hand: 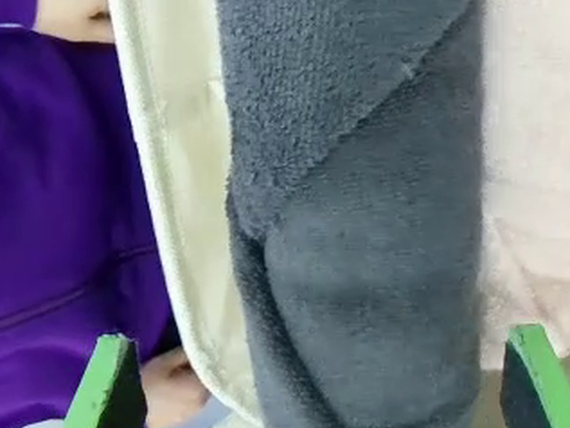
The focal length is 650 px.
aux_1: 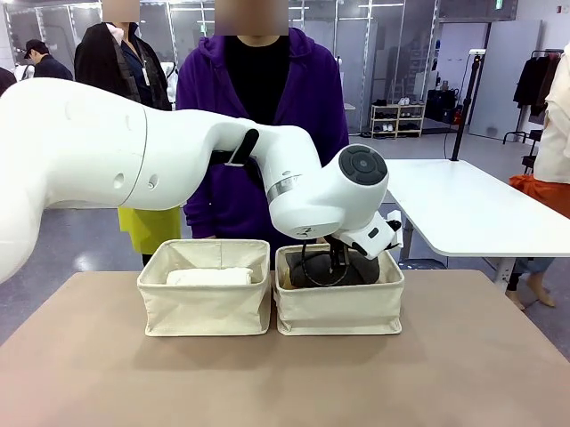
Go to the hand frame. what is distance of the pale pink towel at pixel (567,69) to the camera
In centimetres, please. Somewhere near 19.2 cm.
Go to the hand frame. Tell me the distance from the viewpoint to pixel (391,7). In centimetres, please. Roughly 15.6 cm.
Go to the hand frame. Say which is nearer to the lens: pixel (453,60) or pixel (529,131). Pixel (453,60) sits closer.
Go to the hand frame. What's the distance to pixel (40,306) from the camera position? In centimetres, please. Looks like 49.9 cm.
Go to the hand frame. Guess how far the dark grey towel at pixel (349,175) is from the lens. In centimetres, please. Estimated at 17.4 cm.
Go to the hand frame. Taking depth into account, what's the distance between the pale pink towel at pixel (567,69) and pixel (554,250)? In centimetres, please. Straight line: 6.7 cm.
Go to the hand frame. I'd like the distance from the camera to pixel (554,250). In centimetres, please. About 22.2 cm from the camera.
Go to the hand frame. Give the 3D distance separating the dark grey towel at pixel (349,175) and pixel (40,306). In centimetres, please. Around 39.9 cm, point to point.
